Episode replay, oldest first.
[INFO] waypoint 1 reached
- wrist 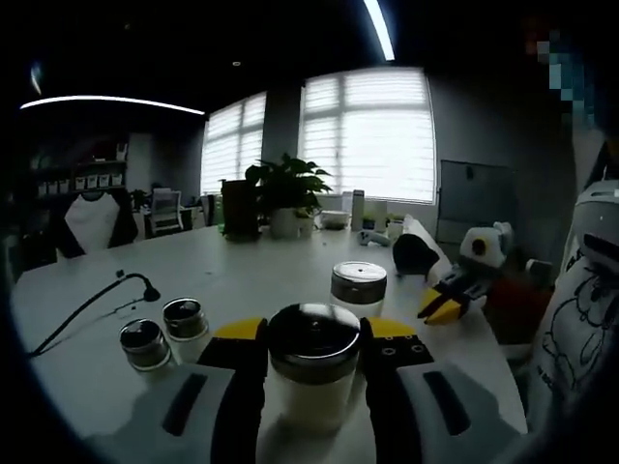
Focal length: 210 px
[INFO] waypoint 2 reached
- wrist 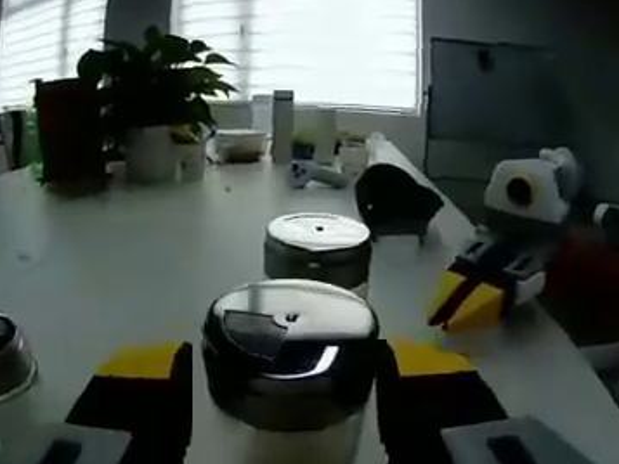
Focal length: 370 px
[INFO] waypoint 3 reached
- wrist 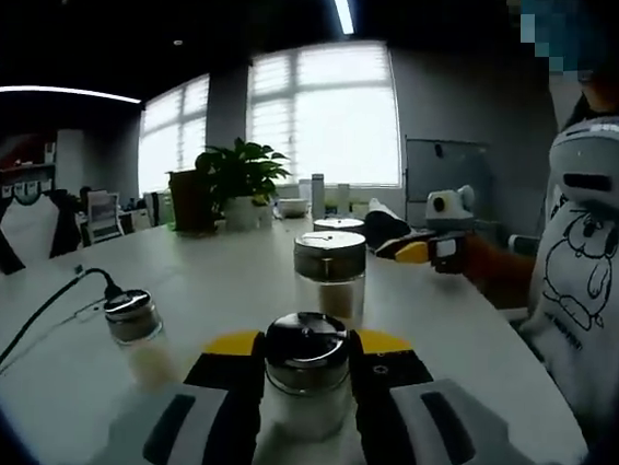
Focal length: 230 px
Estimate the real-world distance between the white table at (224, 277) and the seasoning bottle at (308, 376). The white table at (224, 277) and the seasoning bottle at (308, 376) sit about 36.1 centimetres from each other.
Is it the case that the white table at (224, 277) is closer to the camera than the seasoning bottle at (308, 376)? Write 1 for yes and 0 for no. 0
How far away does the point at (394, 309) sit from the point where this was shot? Seen from the camera, the point at (394, 309) lies at a depth of 28.7 centimetres.
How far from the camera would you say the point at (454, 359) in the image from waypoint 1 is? The camera depth at the point at (454, 359) in the image from waypoint 1 is 17.8 centimetres.
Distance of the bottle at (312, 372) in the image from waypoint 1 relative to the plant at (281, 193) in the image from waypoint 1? Taking depth into account, the plant at (281, 193) in the image from waypoint 1 and the bottle at (312, 372) in the image from waypoint 1 are 81.5 centimetres apart.
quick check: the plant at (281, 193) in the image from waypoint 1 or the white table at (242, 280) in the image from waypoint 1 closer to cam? Depth-wise, of the plant at (281, 193) in the image from waypoint 1 and the white table at (242, 280) in the image from waypoint 1, the nearer is the white table.
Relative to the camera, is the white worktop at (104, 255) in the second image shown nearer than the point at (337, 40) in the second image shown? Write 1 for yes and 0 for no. 1
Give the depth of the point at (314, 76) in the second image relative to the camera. The estimated depth of the point at (314, 76) in the second image from the camera is 223.8 centimetres.
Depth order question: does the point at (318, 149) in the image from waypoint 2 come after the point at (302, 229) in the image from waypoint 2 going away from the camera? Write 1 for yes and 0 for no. 1
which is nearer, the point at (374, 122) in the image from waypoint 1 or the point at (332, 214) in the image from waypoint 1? In the comparison between the point at (374, 122) in the image from waypoint 1 and the point at (332, 214) in the image from waypoint 1, the closer to the camera is the point at (332, 214) in the image from waypoint 1.
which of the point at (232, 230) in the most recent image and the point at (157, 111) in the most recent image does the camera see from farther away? Comparing the point at (232, 230) in the most recent image with the point at (157, 111) in the most recent image, the object at greater depth is the point at (157, 111) in the most recent image.
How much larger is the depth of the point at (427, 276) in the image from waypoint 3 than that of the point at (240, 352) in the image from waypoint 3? Taking the point at (240, 352) in the image from waypoint 3 as the reference, the point at (427, 276) in the image from waypoint 3 is farther away by 31.3 centimetres.
